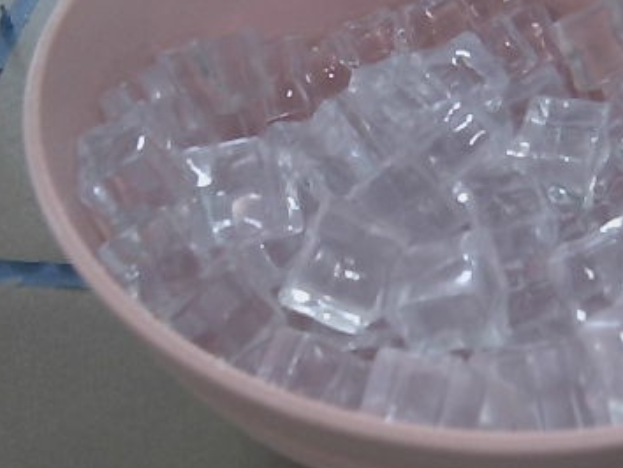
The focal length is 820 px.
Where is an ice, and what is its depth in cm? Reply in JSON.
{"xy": [601, 39], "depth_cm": 25.1}
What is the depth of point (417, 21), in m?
0.261
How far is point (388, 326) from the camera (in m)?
0.194
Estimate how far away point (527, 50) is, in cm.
25.4
